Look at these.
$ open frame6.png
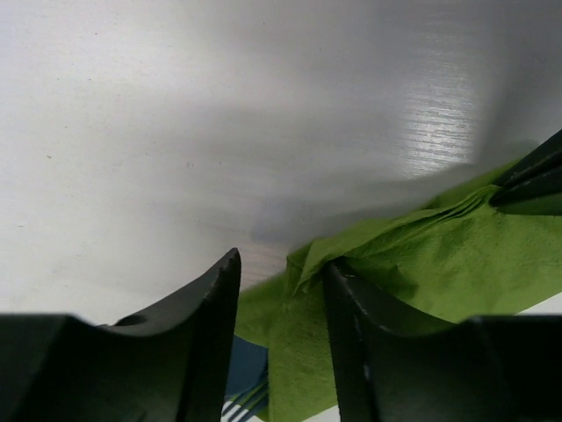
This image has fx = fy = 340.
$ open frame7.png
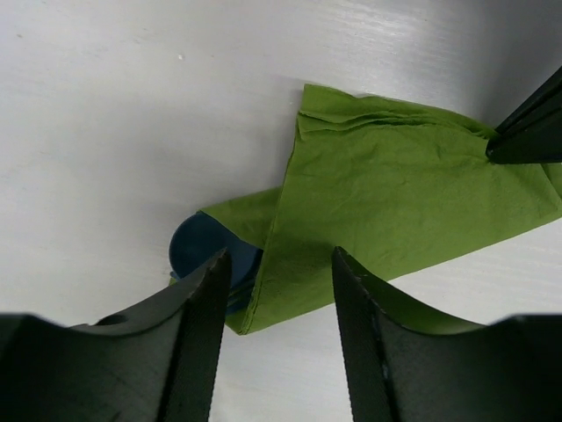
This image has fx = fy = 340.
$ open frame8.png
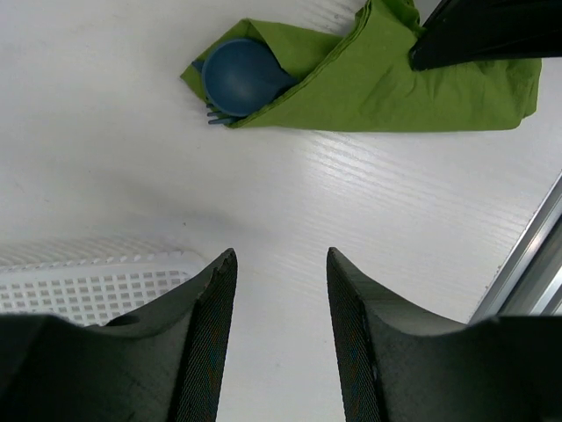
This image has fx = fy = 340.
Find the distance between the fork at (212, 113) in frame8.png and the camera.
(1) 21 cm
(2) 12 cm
(1) 21 cm
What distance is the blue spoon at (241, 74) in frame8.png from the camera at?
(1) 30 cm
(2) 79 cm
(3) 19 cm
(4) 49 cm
(3) 19 cm
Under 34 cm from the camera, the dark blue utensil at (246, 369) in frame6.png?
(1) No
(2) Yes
(2) Yes
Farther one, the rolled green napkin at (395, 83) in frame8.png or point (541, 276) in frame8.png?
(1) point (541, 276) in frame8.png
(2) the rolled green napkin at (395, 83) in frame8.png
(1) point (541, 276) in frame8.png
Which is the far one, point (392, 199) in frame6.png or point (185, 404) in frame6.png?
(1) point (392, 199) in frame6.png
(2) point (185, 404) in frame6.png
(1) point (392, 199) in frame6.png
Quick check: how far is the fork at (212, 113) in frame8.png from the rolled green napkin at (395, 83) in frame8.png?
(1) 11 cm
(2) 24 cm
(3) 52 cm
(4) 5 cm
(1) 11 cm
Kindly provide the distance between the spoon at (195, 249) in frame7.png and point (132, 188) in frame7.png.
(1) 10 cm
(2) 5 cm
(2) 5 cm
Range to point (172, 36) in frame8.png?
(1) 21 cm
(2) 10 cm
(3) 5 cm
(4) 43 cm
(1) 21 cm
